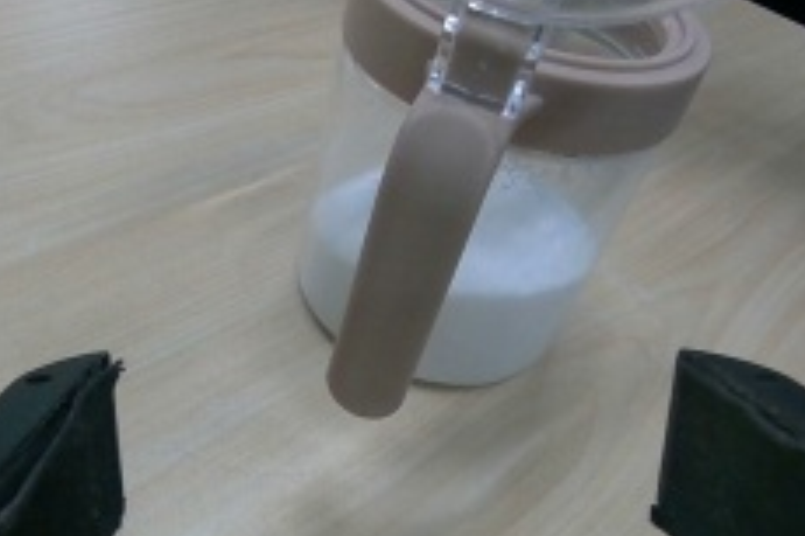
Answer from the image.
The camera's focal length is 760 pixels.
- Not the length, the width: how wide is the tan handle? Measure in millimetres. Number only.
= 18
- Let me check the distance from the jug at (526, 61) to the tan handle at (453, 138). Measure in millimetres. Number only.
= 18
- Could you estimate how far the jug is from the camera? Measure in millimetres. Number only.
= 129
- Need depth of the tan handle from the camera. Measure in millimetres. Number only.
= 130
